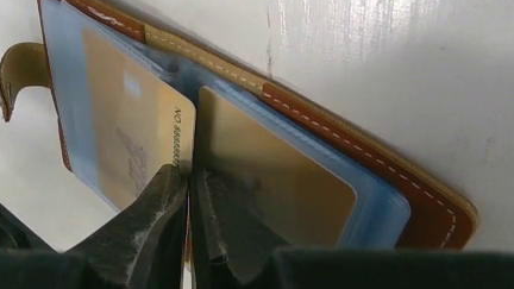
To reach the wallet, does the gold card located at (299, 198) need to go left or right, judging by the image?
left
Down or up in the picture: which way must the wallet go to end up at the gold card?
down
